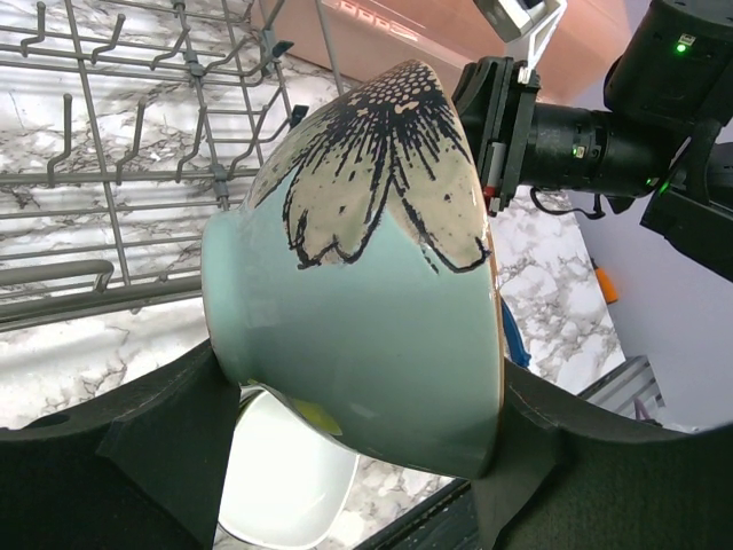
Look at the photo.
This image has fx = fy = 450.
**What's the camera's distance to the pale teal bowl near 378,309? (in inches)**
About 3.5 inches from the camera.

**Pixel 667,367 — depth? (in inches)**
Depth: 29.4 inches.

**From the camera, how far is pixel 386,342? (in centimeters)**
Pixel 386,342 sits about 9.0 centimeters away.

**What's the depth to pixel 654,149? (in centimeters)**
Close to 29.0 centimeters.

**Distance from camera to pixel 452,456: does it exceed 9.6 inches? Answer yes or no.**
no

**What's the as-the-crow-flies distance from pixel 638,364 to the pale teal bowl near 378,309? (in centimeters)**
Around 82.4 centimeters, point to point.

